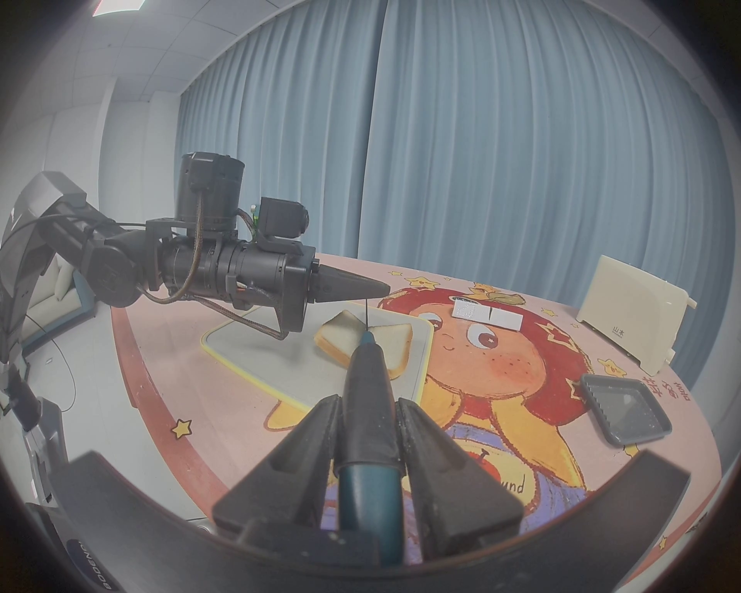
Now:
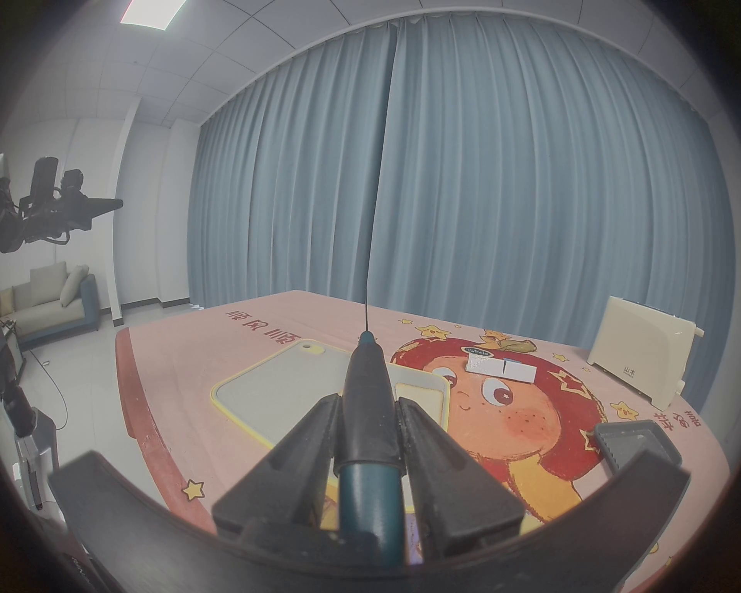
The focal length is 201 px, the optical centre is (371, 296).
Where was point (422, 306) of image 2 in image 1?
[415, 259]
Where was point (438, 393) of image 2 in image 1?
[422, 335]
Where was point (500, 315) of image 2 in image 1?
[492, 273]
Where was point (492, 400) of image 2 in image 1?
[476, 343]
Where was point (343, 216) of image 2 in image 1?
[333, 173]
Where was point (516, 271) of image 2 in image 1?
[509, 230]
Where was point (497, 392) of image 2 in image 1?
[482, 336]
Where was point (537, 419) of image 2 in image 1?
[522, 363]
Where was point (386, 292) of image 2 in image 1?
[378, 245]
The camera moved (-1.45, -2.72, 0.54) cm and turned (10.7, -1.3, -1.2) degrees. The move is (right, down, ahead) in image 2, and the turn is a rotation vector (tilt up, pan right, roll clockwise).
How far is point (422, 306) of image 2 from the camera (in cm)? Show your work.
Same point in image 1: (415, 259)
Lens distortion: small
Without the rotation = (415, 259) rotated by (-10.7, 1.3, 1.2) degrees = (419, 298)
Shift in y = 298 - 306 = -8 px, too small to triangulate
Depth: about 107.5 cm
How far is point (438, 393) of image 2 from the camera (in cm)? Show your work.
Same point in image 1: (422, 335)
Lens distortion: too large to triangulate
Depth: about 23.3 cm
